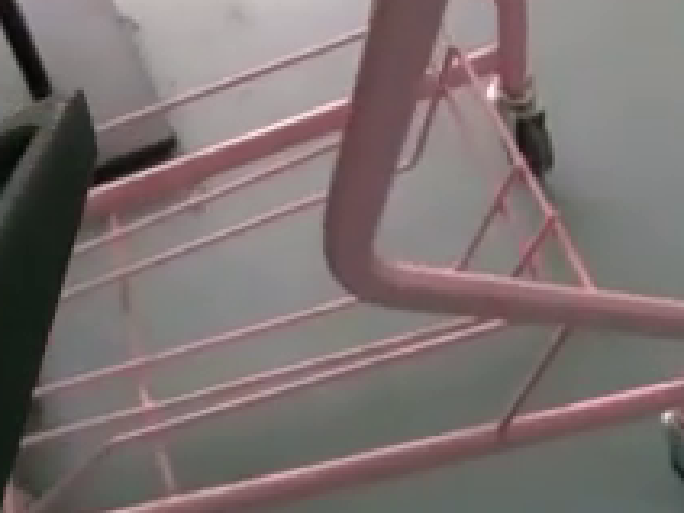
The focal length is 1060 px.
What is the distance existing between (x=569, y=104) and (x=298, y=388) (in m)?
0.471

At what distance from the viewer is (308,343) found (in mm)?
996

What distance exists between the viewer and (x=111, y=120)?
1.178 meters

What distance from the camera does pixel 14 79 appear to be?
121.8 centimetres

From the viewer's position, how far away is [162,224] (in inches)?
41.61

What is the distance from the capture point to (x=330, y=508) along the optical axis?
0.922 metres

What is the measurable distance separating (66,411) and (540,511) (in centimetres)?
41.8

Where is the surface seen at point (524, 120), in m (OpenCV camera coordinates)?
(0.182, -0.135, 1.042)

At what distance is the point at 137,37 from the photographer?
1266 mm

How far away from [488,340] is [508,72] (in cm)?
25.1

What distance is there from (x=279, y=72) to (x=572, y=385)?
0.504 metres

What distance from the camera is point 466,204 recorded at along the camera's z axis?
110.8 centimetres

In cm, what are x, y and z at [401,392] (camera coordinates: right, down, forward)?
(5.5, 11.8, 95.7)

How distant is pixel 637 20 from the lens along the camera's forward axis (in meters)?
1.251

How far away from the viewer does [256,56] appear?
4.070 feet

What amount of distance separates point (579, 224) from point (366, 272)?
1.937ft

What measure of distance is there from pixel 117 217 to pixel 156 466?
24.9cm

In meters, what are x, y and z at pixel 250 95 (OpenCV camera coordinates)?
(-0.102, -0.184, 1.206)
